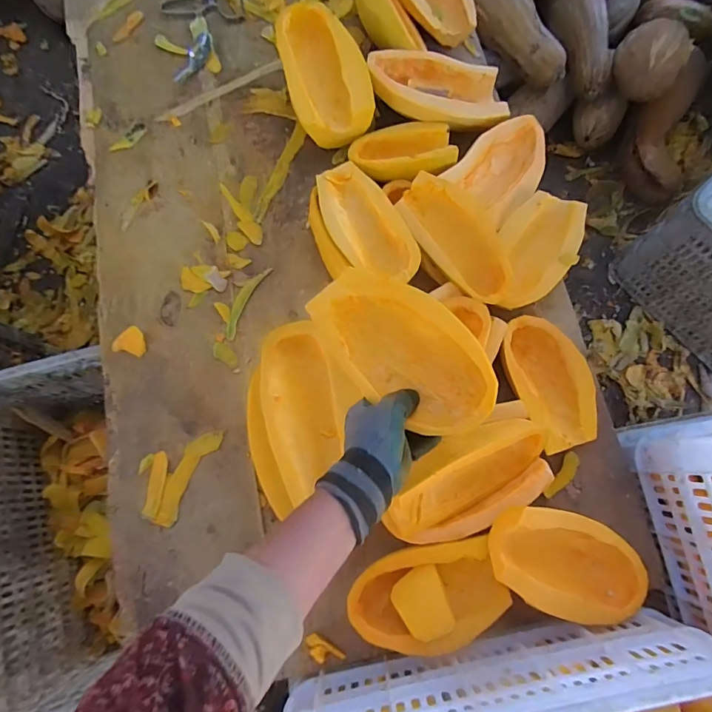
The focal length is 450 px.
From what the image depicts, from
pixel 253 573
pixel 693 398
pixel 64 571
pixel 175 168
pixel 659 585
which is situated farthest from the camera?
pixel 693 398

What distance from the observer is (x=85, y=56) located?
75.3 centimetres

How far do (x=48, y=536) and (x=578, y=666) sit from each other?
85.4 cm

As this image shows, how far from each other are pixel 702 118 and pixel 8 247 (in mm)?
1638

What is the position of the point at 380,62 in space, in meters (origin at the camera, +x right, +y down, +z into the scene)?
(0.040, -0.459, 0.698)

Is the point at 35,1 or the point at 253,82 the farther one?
the point at 35,1

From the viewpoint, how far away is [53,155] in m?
1.059

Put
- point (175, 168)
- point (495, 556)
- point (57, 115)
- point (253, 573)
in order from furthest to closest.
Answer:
point (57, 115), point (175, 168), point (495, 556), point (253, 573)

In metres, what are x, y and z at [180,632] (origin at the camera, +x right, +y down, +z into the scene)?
(-0.103, 0.164, 0.269)

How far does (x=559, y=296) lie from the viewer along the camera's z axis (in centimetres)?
70.1

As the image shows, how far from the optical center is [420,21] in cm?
75.4

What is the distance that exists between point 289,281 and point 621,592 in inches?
24.04

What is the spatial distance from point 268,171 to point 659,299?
888 millimetres

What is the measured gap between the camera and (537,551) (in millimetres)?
535

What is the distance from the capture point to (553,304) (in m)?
0.698

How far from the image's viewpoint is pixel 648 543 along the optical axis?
59.0 cm

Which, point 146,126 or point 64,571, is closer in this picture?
point 146,126

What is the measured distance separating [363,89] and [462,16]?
277mm

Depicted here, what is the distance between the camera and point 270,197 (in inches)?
28.00

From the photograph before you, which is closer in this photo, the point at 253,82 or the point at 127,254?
the point at 127,254

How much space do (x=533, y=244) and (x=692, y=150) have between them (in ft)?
2.618

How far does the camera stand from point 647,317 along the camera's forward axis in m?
1.018

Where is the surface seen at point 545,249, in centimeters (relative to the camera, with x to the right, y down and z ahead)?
(28.2, -15.9, 65.4)
